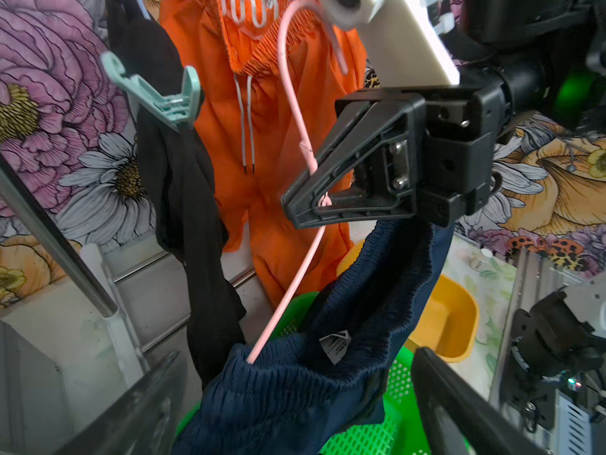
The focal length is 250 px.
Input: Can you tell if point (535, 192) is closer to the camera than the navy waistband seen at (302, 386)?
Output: nope
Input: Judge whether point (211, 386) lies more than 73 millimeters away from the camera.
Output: yep
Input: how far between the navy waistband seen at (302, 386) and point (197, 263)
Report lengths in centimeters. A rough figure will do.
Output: 12 centimeters
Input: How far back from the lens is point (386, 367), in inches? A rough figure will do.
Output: 7 inches
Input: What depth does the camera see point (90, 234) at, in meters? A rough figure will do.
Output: 0.54 meters
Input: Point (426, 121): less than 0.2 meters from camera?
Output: yep
